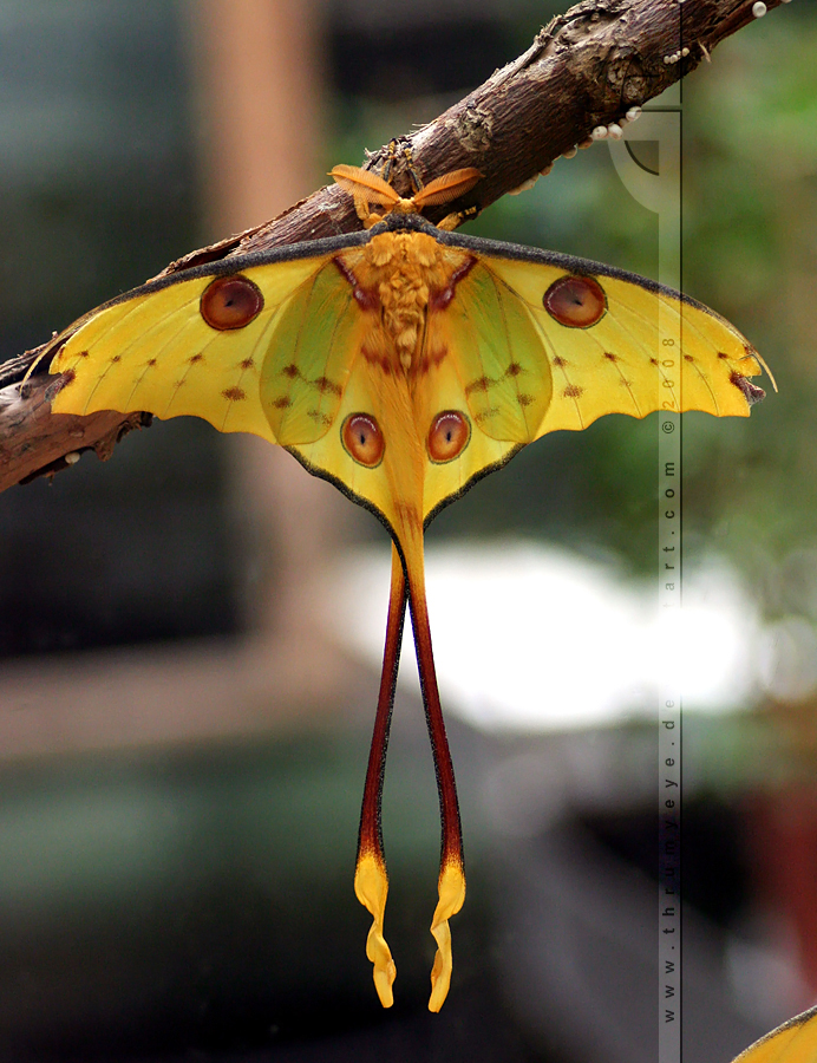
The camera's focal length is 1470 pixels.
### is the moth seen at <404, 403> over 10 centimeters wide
yes

